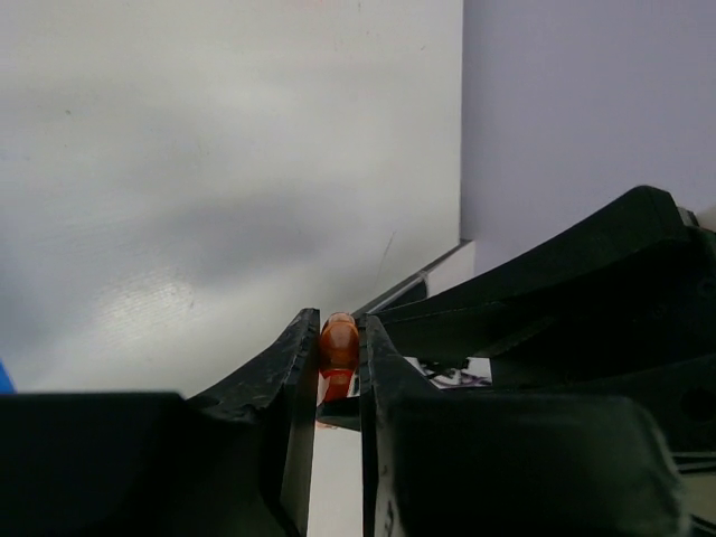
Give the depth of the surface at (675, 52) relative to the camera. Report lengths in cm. 58.3 cm
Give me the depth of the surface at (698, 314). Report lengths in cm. 11.8 cm
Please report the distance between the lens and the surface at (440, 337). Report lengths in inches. 6.6 in
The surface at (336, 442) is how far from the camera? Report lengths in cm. 63.2 cm
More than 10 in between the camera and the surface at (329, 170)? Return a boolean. true
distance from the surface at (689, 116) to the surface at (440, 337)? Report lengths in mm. 652 mm
